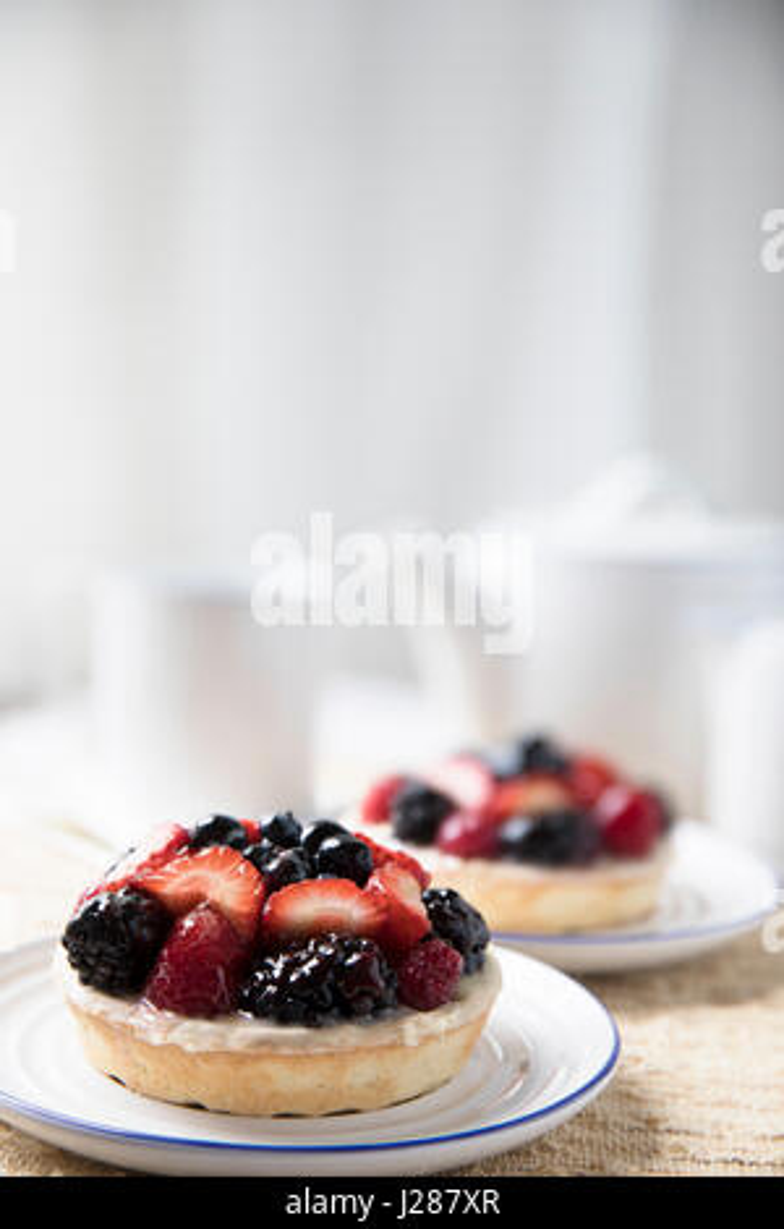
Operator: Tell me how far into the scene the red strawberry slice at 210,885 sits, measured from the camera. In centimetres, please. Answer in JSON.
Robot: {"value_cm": 47.7}
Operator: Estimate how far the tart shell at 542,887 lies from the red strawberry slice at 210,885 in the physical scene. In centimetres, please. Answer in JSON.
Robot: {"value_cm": 14.2}
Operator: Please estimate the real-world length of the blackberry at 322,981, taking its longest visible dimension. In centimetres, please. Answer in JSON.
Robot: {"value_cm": 3.1}
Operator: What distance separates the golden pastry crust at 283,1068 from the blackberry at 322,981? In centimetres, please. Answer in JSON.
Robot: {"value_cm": 1.9}
